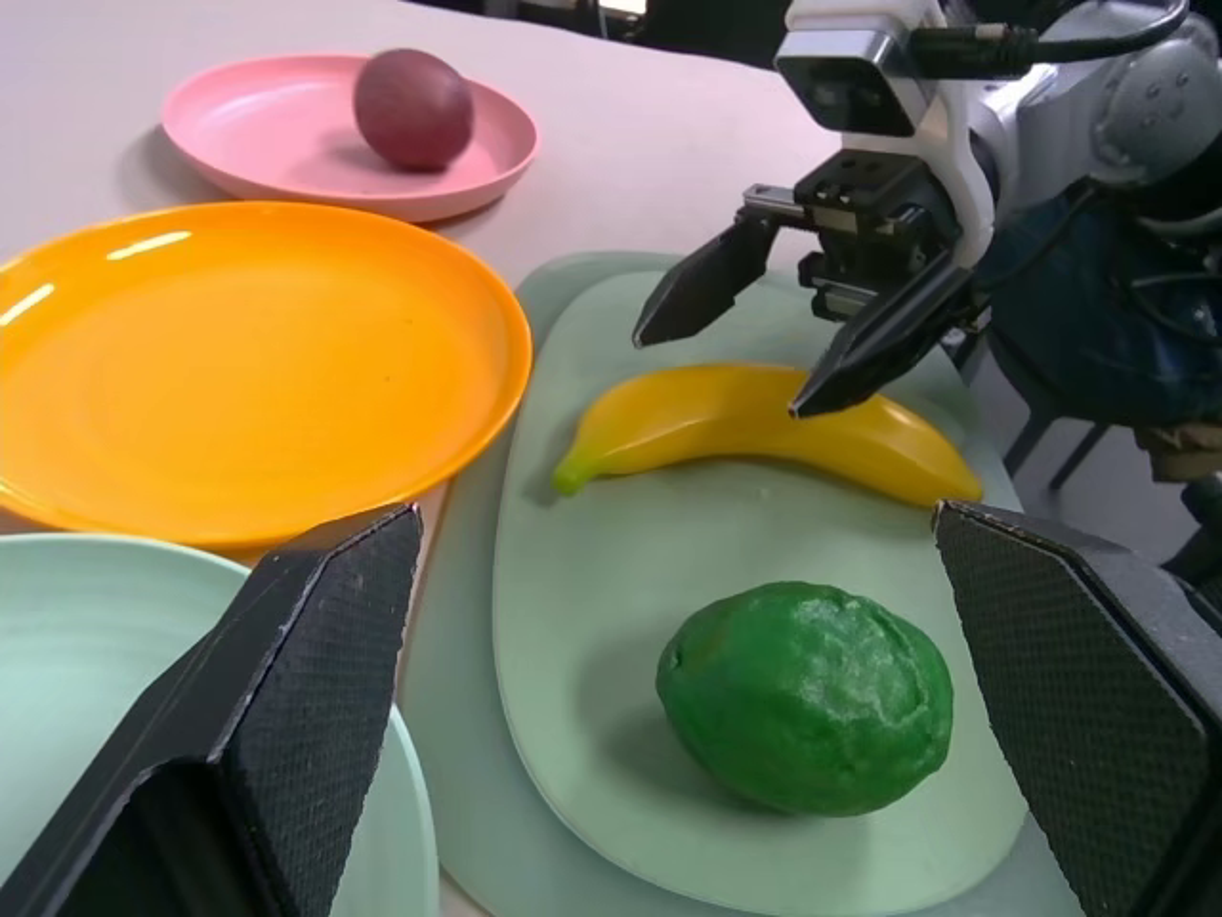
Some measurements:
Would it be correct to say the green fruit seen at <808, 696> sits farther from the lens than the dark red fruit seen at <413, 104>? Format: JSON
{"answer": "no"}
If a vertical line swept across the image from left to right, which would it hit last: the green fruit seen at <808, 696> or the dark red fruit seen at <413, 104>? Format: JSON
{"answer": "the green fruit"}
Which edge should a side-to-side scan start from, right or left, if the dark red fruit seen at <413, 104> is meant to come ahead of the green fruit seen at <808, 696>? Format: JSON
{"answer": "left"}
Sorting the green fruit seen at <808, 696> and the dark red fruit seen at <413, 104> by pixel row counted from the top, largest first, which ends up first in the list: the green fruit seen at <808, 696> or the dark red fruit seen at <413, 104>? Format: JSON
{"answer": "the green fruit"}
